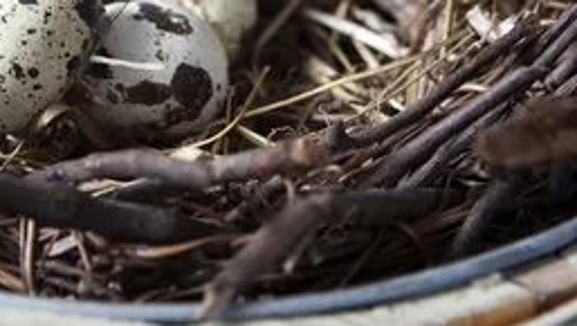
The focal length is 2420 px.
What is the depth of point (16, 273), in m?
0.376
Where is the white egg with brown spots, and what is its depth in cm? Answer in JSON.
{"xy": [14, 43], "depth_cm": 39.1}
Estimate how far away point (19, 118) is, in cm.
39.9
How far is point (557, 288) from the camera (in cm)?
35.7
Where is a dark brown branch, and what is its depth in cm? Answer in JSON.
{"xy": [203, 167], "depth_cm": 36.7}
